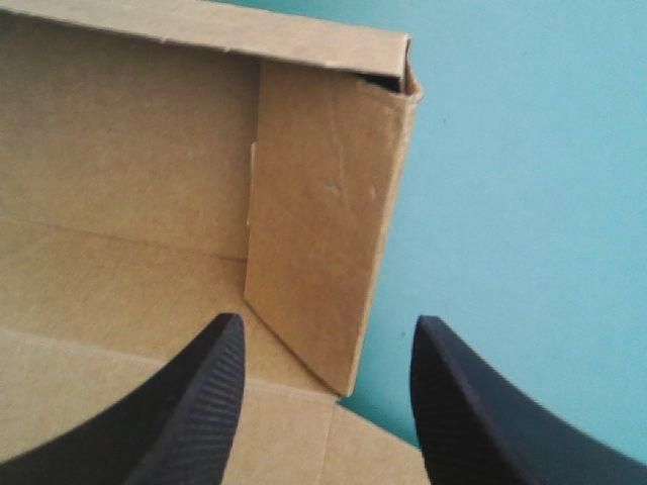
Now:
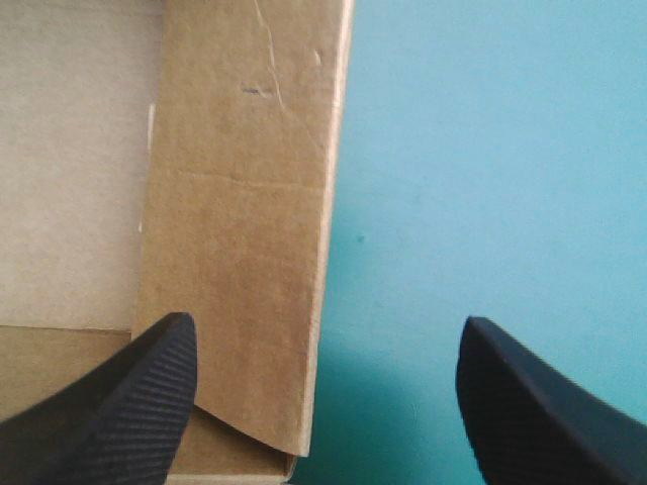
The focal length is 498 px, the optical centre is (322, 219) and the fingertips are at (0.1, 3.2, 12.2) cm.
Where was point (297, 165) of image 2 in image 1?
[354, 250]
